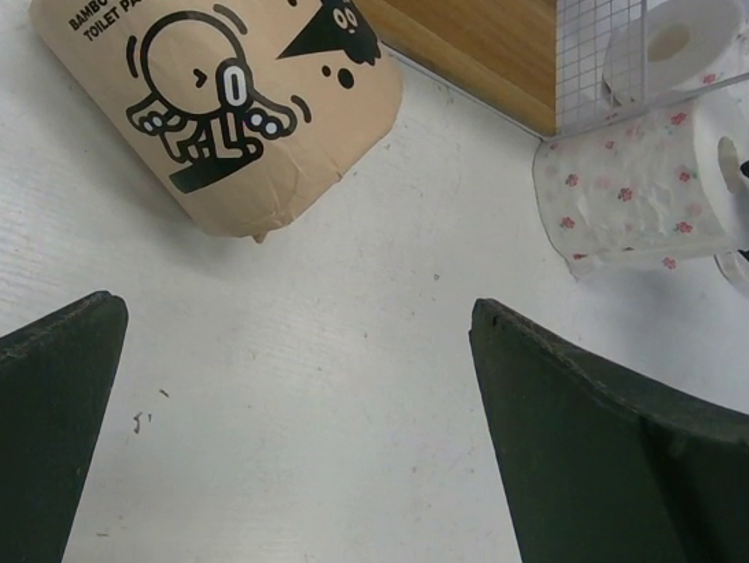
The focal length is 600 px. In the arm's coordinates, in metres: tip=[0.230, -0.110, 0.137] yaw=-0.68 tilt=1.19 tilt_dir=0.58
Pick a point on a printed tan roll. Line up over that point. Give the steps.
Printed tan roll: at (217, 69)
Spot straight below the gripper: (117, 327)
Offset right in the image: about -0.004 m
Offset up in the image: about 0.081 m
Image right, in the arm's axes = (cos(yaw), sin(yaw)) = (cos(-0.68), sin(-0.68)) = (0.778, -0.629)
Image up, in the arm's axes = (-sin(yaw), cos(yaw)) = (0.629, 0.778)
Move = offset right * image right + offset up * image up = -0.004 * (0.778, -0.629) + 0.081 * (0.629, 0.778) = (0.048, 0.066) m
Target = tip + move = (0.230, -0.110) + (0.048, 0.066) = (0.278, -0.044) m
Length of the move = sqrt(0.048^2 + 0.066^2) = 0.082 m
Lined up already (within 0.02 m)? 0.082 >= 0.02, so no
